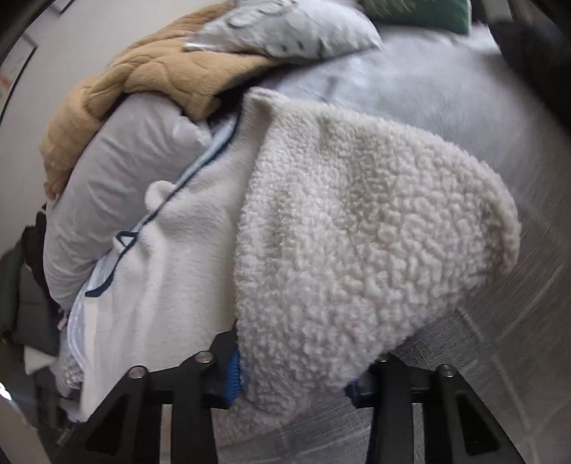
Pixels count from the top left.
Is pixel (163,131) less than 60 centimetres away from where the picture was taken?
Yes

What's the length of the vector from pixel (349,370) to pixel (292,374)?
Approx. 2 centimetres

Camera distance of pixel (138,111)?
Approx. 32 centimetres

